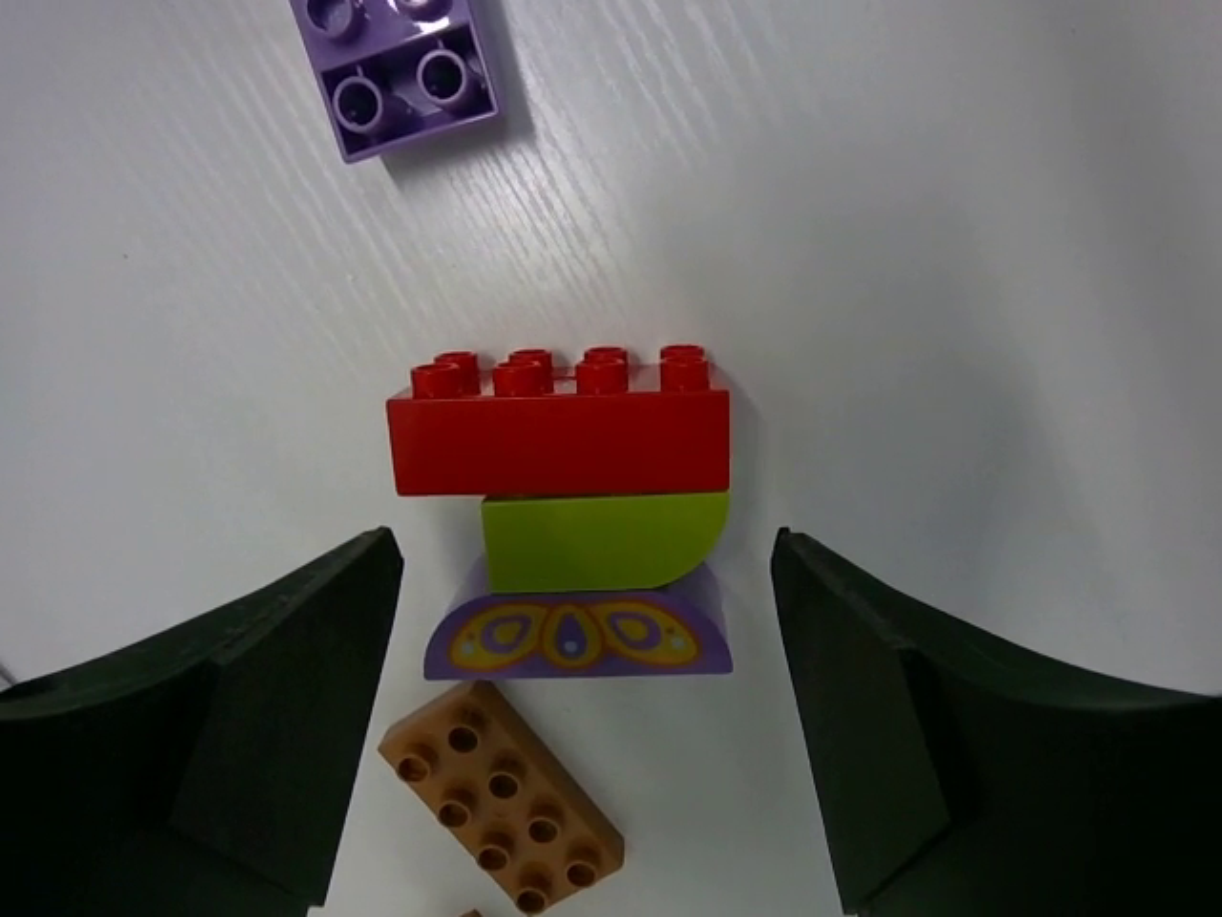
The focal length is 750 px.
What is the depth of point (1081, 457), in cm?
16.3
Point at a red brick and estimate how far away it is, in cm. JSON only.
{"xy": [560, 430], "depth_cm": 13.9}
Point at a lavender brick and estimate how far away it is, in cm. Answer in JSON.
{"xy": [398, 67], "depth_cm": 13.6}
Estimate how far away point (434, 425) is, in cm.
14.0
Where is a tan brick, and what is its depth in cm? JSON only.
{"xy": [501, 793], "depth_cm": 18.6}
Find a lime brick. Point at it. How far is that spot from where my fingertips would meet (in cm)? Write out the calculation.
Where the fingertips would meet: pixel (584, 552), depth ≈ 14.9 cm
Lime brick: pixel (602, 539), depth ≈ 14.4 cm
Ahead = object depth − fingertip depth = 14.4 − 14.9 = -0.5 cm
Right of the fingertips ≈ 0.4 cm
Down from the fingertips ≈ -0.3 cm
Total distance = √(ahead² + right² + down²) = √((-0.5)² + 0.4² + (-0.3)²) = 0.7 cm
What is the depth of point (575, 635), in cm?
14.9
